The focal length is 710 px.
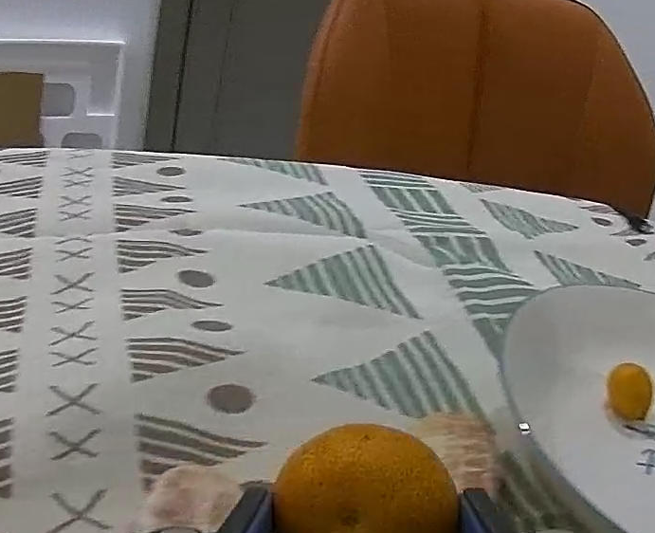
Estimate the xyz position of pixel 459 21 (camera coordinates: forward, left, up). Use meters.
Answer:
(0.774, -0.148, 0.286)

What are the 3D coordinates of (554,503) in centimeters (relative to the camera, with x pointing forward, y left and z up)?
(25.4, -8.8, -9.1)

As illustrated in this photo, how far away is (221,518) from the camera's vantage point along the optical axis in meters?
0.213

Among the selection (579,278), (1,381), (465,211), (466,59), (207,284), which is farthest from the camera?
(466,59)

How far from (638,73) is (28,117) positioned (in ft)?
4.384

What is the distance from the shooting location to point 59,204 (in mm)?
401

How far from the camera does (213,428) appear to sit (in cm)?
26.1

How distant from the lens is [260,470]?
0.249 m

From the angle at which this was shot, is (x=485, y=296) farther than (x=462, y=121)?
No

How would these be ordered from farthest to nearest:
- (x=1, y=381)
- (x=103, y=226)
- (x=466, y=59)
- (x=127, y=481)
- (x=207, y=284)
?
1. (x=466, y=59)
2. (x=103, y=226)
3. (x=207, y=284)
4. (x=1, y=381)
5. (x=127, y=481)

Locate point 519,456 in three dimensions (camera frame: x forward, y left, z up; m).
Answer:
(0.278, -0.080, -0.078)

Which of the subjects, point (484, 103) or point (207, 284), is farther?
point (484, 103)

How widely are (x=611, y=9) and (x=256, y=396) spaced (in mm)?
1392

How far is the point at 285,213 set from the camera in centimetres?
42.8

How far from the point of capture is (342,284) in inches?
14.63

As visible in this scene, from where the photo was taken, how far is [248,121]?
1.714 metres

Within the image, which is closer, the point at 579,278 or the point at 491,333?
the point at 491,333

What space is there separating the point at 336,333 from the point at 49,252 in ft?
0.517

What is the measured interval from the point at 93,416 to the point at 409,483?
0.159m

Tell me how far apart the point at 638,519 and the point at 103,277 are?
27.1 cm

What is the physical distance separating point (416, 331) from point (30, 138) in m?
1.458

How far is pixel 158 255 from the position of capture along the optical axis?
363 millimetres

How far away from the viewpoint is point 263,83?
167.6cm
